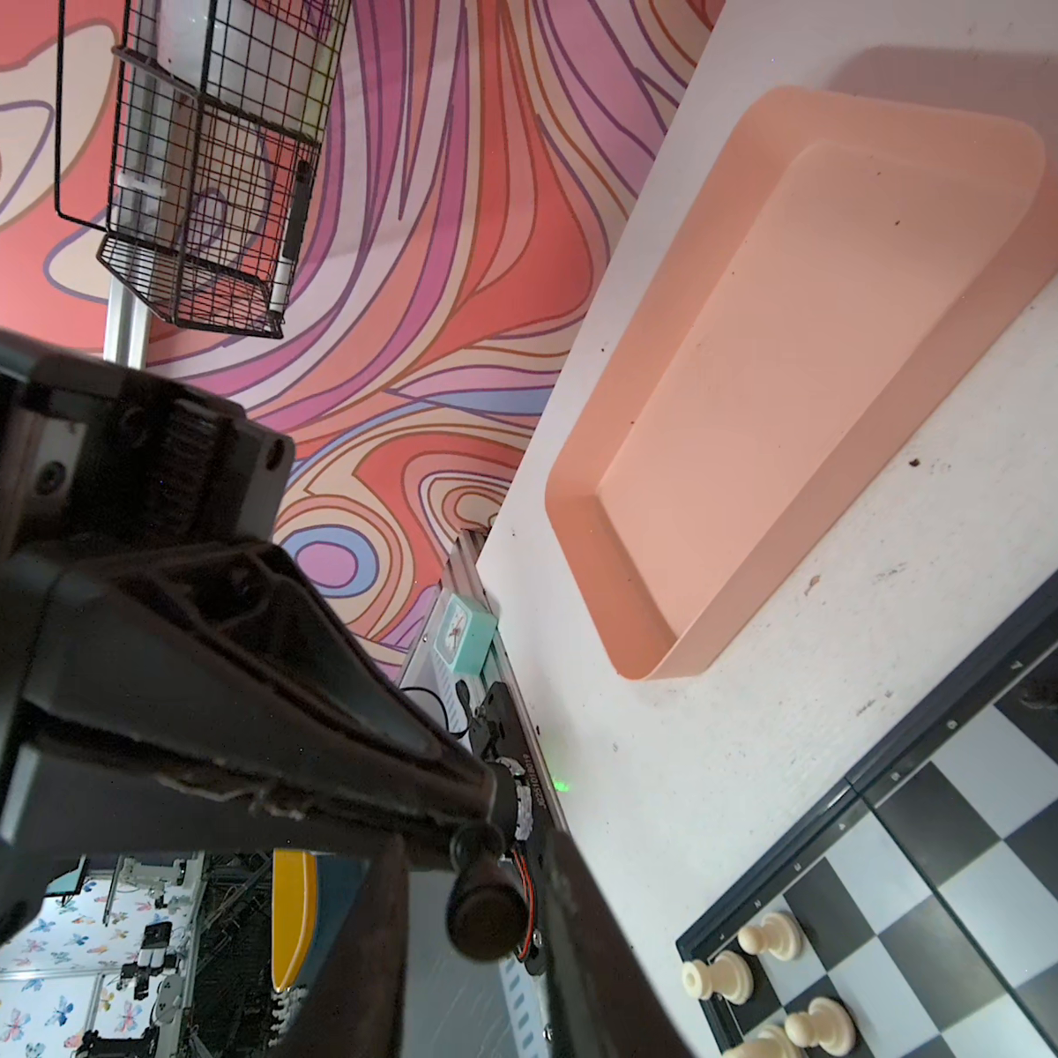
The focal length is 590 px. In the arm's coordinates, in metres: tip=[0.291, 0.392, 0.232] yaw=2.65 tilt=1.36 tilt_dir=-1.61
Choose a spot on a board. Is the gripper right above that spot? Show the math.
Board: pixel (1018, 916)
Going straight down, the gripper lands at: (475, 867)
Offset right in the picture ≈ -0.018 m (measured parallel to the ground, though from here the point appears right of the landing spot)
Offset up in the picture ≈ -0.002 m
Picture right, in the arm's axes = (cos(yaw), sin(yaw)) = (cos(2.65), sin(2.65)) = (-0.882, 0.472)
Picture up, in the arm's axes = (-sin(yaw), cos(yaw)) = (-0.472, -0.882)
Move = offset right × picture right + offset up × picture up = -0.018 × (-0.882, 0.472) + (-0.002) × (-0.472, -0.882) = (0.017, -0.007) m
Goal = tip + move = (0.291, 0.392) + (0.017, -0.007) = (0.308, 0.385) m
Distance to move = √(0.017² + (-0.007)²) = 0.018 m
Lined up (within 0.02 m)? 0.018 < 0.02, so yes
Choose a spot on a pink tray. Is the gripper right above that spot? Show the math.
Pink tray: pixel (882, 226)
Going straight down, the gripper lands at: (475, 867)
Offset right in the picture ≈ 0.045 m
Offset up in the picture ≈ 0.259 m
Picture right, in the arm's axes = (cos(yaw), sin(yaw)) = (cos(2.65), sin(2.65)) = (-0.882, 0.472)
Picture up, in the arm's axes = (-sin(yaw), cos(yaw)) = (-0.472, -0.882)
Move = offset right × picture right + offset up × picture up = 0.045 × (-0.882, 0.472) + 0.259 × (-0.472, -0.882) = (-0.162, -0.207) m
Goal = tip + move = (0.291, 0.392) + (-0.162, -0.207) = (0.129, 0.185) m
Distance to move = √((-0.162)² + (-0.207)²) = 0.263 m
Lined up (within 0.02 m)? 0.263 ≥ 0.02, so no
